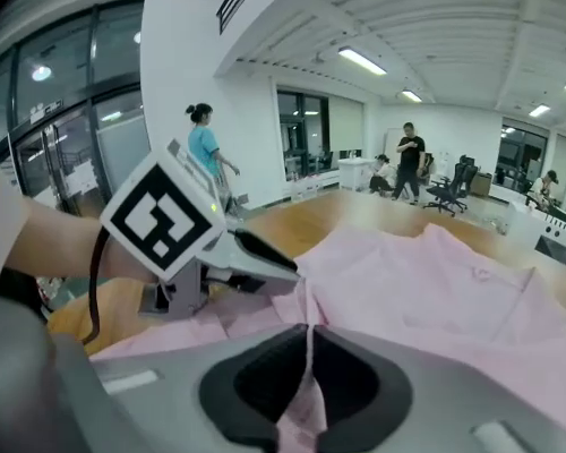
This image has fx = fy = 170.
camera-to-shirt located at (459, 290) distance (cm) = 14.6
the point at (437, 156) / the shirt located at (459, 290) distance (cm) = 636.0
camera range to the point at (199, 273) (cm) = 13.4
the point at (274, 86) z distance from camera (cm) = 301.8
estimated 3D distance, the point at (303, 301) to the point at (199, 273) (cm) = 11.9
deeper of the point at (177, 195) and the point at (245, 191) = point at (245, 191)
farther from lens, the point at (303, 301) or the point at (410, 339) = point at (303, 301)
